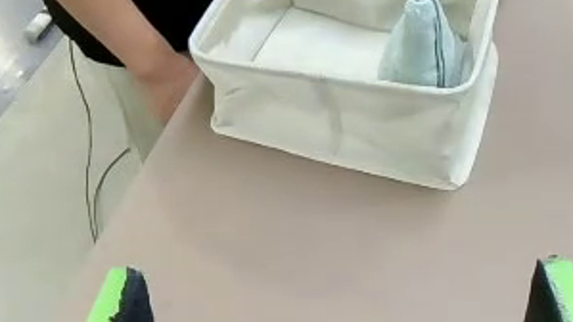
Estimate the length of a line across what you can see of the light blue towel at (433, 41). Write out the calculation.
Physical size ~ 6.8 cm
Edges: (419, 85), (443, 12)
Apparent size = sqrt((443 - 419)**2 + (85 - 12)**2) = 77 px
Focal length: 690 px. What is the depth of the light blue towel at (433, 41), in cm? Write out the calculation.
Distance = focal length * physical size / apparent size = 690 * 6.8 / 77 = 60.9 cm
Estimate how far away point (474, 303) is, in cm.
59.6
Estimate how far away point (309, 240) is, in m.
0.650
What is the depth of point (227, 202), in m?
0.683
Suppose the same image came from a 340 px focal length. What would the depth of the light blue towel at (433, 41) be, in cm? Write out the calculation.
Distance = focal length * physical size / apparent size = 340 * 6.8 / 77 = 30.0 cm
